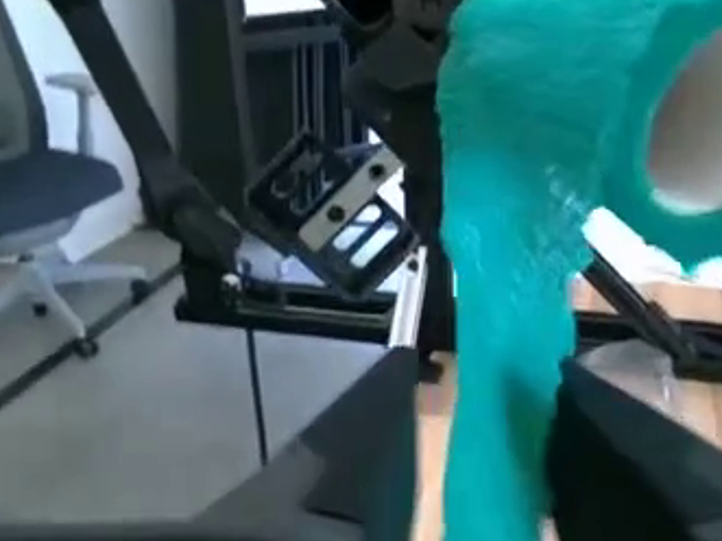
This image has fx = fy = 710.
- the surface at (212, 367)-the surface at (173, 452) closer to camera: The surface at (173, 452).
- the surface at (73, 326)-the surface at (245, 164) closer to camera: The surface at (73, 326).
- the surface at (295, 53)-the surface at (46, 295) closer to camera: The surface at (46, 295).
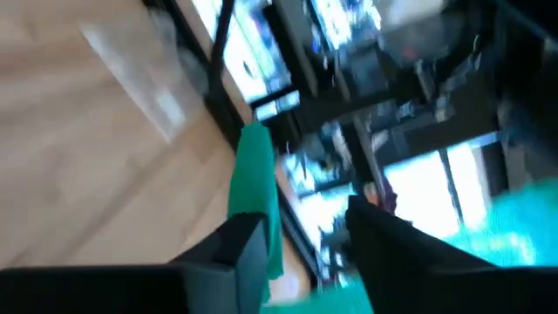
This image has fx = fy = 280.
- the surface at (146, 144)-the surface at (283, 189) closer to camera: The surface at (146, 144).
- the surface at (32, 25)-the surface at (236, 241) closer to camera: The surface at (236, 241).
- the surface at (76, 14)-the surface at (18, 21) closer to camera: The surface at (18, 21).
